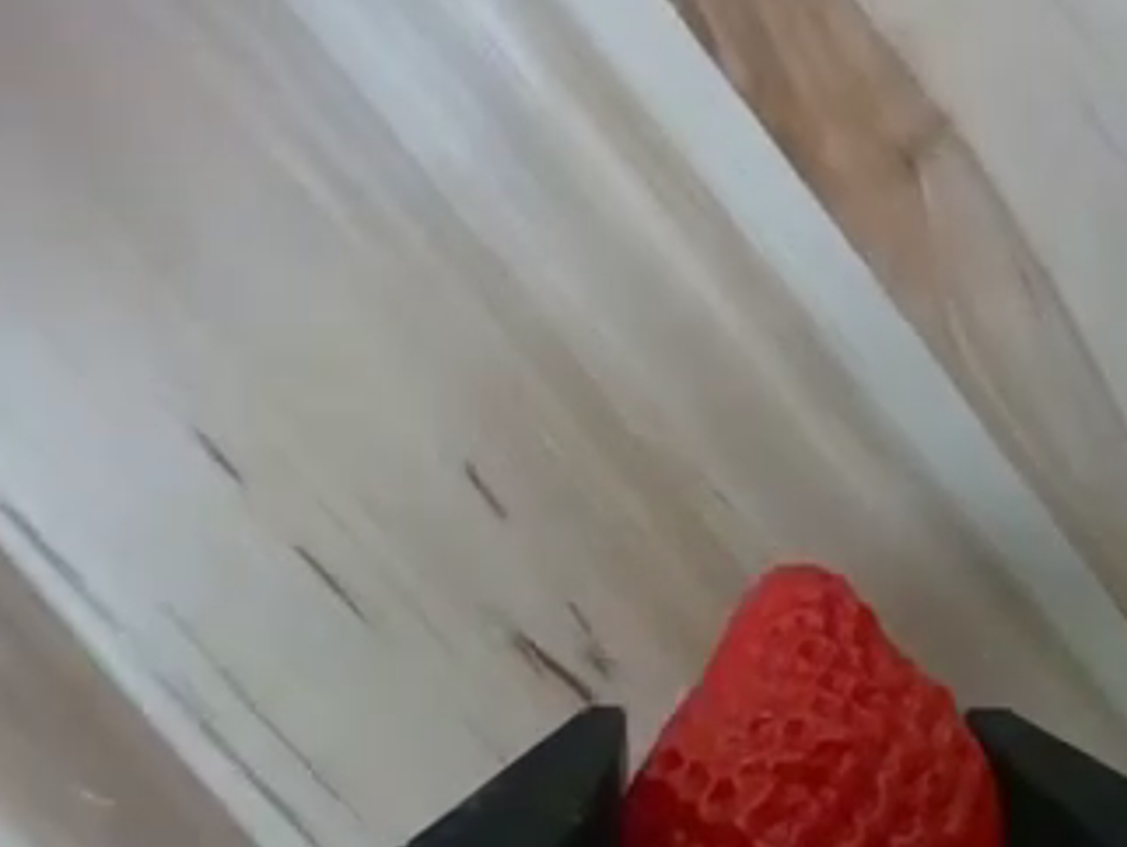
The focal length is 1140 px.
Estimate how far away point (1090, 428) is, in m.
0.12
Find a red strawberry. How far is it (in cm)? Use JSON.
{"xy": [817, 792], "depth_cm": 8.7}
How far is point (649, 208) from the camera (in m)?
0.11
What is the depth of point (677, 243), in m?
0.12
